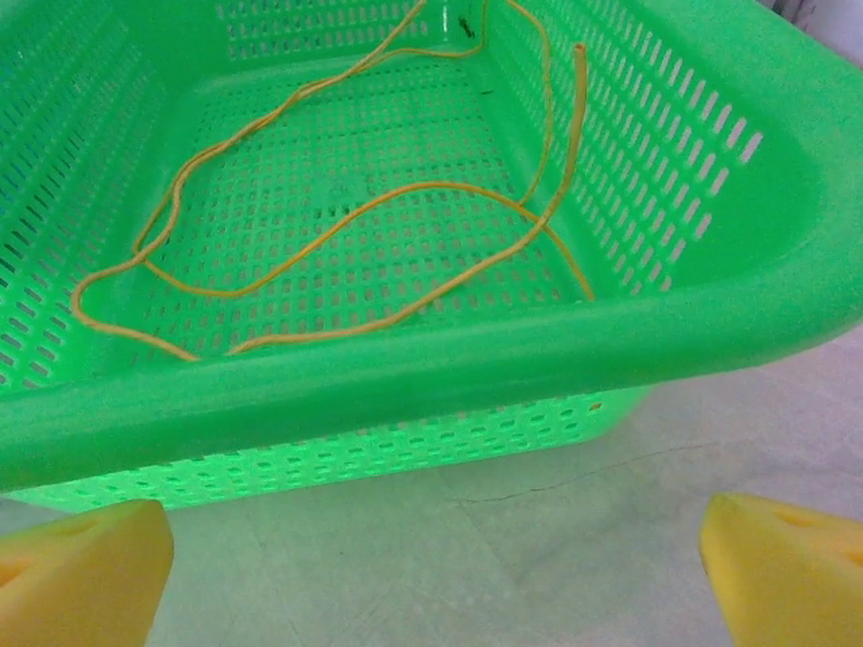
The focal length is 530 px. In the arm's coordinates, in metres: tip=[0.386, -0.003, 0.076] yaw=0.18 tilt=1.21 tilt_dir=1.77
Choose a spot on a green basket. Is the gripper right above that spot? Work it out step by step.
Green basket: at (445, 351)
Spot straight below the gripper: (447, 622)
Error right in the image ≈ 0.003 m
Error up in the image ≈ 0.014 m
Image right, in the arm's axes = (cos(yaw), sin(yaw)) = (cos(0.18), sin(0.18)) = (0.984, 0.179)
Image up, in the arm's axes = (-sin(yaw), cos(yaw)) = (-0.179, 0.984)
Move = error right × image right + error up × image up = 0.003 × (0.984, 0.179) + 0.014 × (-0.179, 0.984) = (0.000, 0.014) m
New position = tip + move = (0.386, -0.003) + (0.000, 0.014) = (0.386, 0.011) m
Length of the move = √(0.000² + 0.014²) = 0.014 m
Lined up (within 0.02 m)? 0.014 < 0.02, so yes
